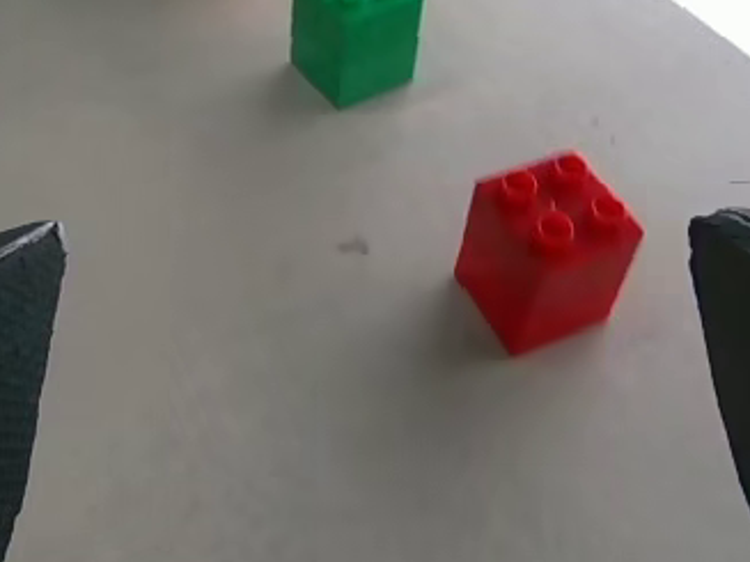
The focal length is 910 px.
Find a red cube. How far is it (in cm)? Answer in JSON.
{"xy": [549, 248], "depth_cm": 20.5}
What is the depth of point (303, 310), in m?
0.24
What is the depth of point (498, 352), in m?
0.23
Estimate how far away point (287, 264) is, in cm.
24.7
